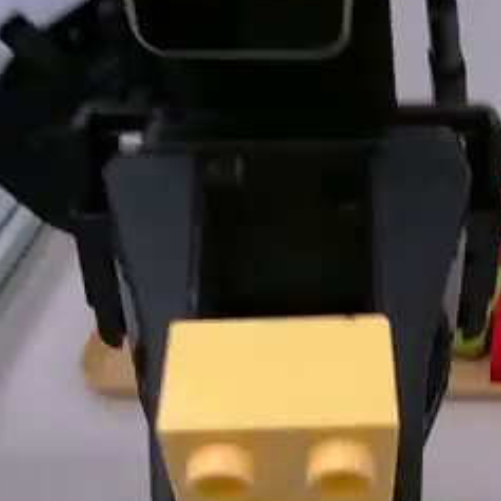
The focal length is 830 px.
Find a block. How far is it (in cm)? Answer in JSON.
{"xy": [280, 417], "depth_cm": 10.8}
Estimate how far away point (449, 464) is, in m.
0.527
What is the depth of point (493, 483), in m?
0.513
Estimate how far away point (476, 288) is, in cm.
21.5
